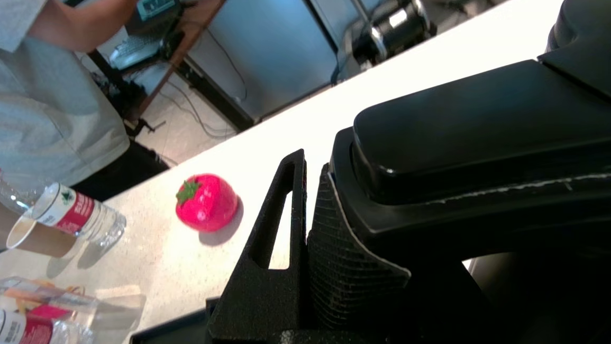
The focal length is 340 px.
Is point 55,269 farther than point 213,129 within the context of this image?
No

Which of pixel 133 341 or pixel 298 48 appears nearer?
pixel 133 341

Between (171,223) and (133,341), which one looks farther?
(171,223)

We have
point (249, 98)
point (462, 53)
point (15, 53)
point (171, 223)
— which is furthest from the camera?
point (249, 98)

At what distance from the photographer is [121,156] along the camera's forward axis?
0.988 meters

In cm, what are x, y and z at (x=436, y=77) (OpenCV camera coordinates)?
(15.9, -11.4, 41.3)

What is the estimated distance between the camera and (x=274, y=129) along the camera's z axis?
1.735 ft

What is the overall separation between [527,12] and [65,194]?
680 mm

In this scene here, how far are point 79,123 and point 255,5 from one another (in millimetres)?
1004

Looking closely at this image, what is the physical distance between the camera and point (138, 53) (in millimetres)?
1195

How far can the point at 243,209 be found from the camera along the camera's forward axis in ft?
1.535

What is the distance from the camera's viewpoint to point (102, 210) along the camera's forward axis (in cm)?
56.9

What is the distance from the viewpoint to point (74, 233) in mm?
549

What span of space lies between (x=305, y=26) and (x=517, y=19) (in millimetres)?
1377

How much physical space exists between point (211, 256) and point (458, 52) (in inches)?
16.01

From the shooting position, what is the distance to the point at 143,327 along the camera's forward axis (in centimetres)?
44.6

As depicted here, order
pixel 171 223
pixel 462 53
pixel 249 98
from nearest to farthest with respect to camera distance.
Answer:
1. pixel 462 53
2. pixel 171 223
3. pixel 249 98

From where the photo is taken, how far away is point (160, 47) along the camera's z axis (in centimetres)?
111.0

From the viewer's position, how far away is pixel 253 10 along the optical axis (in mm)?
1588

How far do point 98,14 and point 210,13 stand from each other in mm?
389

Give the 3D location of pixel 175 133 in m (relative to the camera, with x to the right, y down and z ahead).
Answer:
(-0.722, -0.212, 1.914)

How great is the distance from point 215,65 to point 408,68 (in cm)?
154.0

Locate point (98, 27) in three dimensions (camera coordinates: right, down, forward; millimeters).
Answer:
(-483, -337, 807)
